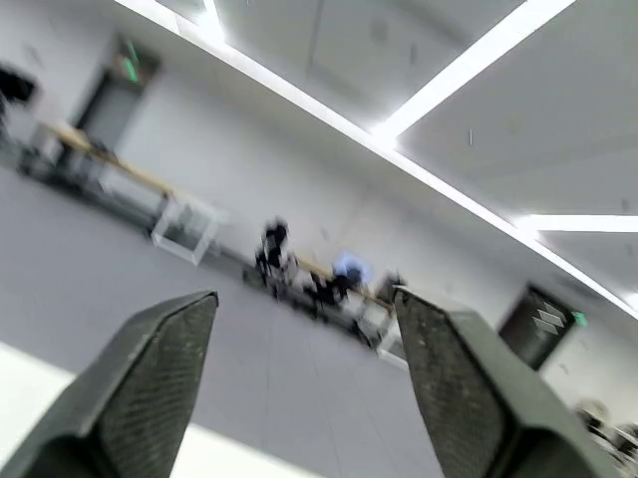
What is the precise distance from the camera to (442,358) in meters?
0.07

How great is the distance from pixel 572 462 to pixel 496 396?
1.3 cm

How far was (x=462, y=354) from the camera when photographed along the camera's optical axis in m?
0.06

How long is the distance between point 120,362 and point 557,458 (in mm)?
79

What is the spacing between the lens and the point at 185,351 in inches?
3.11

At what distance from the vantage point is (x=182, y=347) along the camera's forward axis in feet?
0.25

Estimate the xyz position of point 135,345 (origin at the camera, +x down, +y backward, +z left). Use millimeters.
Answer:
(17, -63, 38)

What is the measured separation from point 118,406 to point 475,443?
67mm

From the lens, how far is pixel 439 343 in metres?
0.07

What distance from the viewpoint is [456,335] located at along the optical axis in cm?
6.5

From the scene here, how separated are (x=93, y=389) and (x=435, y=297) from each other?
0.08 m

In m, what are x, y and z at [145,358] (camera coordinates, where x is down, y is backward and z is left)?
(0.020, -0.061, 0.034)

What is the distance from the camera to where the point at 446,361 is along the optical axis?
2.64 inches

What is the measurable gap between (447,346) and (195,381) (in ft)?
0.23

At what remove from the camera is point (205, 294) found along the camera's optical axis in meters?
0.09

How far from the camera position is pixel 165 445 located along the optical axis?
0.07 m

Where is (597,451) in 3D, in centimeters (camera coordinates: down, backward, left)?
(2.9, -4.6, -4.4)
